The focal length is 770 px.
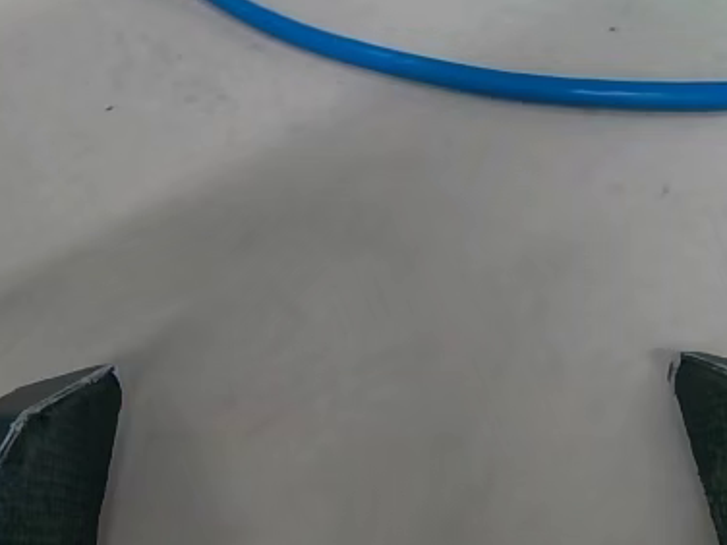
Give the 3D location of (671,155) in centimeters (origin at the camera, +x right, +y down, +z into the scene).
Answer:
(5.2, -2.0, 13.1)

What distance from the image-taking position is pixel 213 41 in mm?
165

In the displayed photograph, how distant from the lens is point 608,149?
0.13 metres

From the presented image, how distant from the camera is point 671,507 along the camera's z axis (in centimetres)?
9.3

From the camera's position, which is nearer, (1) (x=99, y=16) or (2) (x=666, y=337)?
(2) (x=666, y=337)

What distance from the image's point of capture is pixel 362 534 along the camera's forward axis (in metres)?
0.09

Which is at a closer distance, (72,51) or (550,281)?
(550,281)

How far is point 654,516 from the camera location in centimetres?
9.2

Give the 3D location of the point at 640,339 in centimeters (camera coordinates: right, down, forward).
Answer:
(3.9, 0.9, 10.8)

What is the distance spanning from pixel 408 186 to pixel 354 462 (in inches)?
2.05

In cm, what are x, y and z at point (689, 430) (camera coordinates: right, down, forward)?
(4.1, 2.0, 9.7)

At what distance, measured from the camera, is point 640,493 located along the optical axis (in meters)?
0.09

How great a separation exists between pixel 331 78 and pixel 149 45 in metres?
0.04

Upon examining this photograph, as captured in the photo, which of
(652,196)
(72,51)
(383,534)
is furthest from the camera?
(72,51)

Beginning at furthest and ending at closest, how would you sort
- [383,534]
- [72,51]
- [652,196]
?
[72,51] → [652,196] → [383,534]

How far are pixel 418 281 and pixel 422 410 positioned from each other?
2.2 cm

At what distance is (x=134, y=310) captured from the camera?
117 millimetres

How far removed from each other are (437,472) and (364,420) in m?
0.01

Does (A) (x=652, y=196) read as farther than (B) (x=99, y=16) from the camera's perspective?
No

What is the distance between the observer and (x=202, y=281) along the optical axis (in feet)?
0.39

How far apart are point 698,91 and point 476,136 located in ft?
0.13

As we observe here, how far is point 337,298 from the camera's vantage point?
4.55 inches
